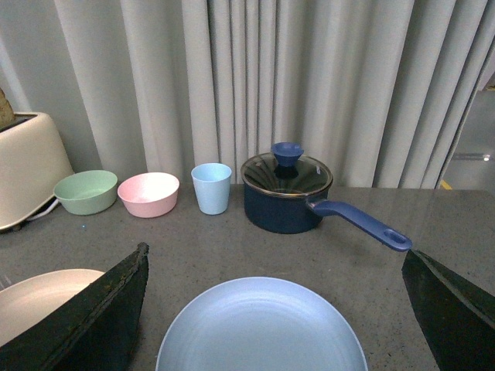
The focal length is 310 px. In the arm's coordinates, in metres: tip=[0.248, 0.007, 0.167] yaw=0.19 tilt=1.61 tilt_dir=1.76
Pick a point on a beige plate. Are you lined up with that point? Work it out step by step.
Beige plate: pixel (26, 301)
Going straight down, the gripper lands: below the picture
Gap right in the picture ≈ -0.306 m
Gap up in the picture ≈ 0.207 m
Picture right, in the arm's axes = (cos(yaw), sin(yaw)) = (cos(0.19), sin(0.19)) = (0.982, 0.189)
Picture up, in the arm's axes = (-sin(yaw), cos(yaw)) = (-0.189, 0.982)
Move = gap right × picture right + gap up × picture up = -0.306 × (0.982, 0.189) + 0.207 × (-0.189, 0.982) = (-0.340, 0.145) m
New position = tip + move = (0.248, 0.007) + (-0.340, 0.145) = (-0.092, 0.152) m
Distance to move = √((-0.340)² + 0.145²) = 0.370 m
Lined up (within 0.02 m)? 0.370 ≥ 0.02, so no
